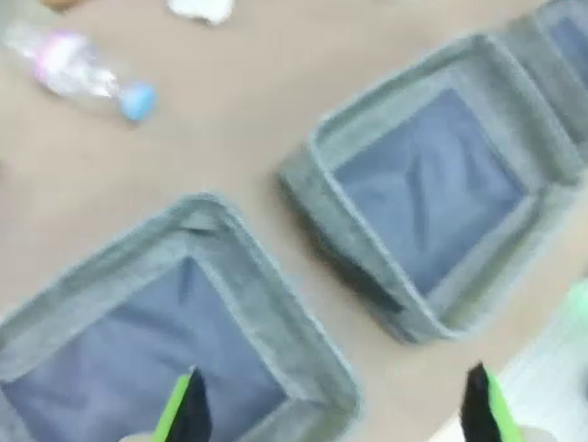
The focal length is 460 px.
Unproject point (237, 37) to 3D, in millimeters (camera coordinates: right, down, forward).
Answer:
(-61, -198, 474)

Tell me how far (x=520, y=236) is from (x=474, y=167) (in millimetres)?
95

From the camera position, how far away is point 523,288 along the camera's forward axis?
49.0cm

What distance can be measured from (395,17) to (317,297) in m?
0.359

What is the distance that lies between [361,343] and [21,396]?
0.315 m

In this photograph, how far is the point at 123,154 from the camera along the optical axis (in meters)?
0.414

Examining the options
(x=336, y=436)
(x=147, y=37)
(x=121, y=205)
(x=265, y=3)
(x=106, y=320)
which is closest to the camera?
(x=336, y=436)

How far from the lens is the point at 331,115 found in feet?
1.225

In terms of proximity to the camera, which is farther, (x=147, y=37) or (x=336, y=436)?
(x=147, y=37)

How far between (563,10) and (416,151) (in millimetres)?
440

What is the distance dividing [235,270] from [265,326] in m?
0.055

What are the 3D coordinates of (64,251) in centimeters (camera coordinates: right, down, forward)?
(-20.3, 2.4, 37.8)

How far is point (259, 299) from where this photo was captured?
39.9 centimetres

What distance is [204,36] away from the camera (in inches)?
18.33

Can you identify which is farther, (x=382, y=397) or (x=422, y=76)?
(x=422, y=76)

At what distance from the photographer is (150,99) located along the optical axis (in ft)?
1.328

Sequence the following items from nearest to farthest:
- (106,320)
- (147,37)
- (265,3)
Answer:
1. (106,320)
2. (147,37)
3. (265,3)

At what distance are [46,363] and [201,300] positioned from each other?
0.148 m

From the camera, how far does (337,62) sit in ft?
1.628

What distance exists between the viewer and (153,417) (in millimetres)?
356

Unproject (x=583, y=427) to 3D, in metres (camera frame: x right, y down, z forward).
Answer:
(0.500, 0.346, 0.635)

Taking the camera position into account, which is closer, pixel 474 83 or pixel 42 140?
pixel 42 140

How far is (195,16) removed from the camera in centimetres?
45.7
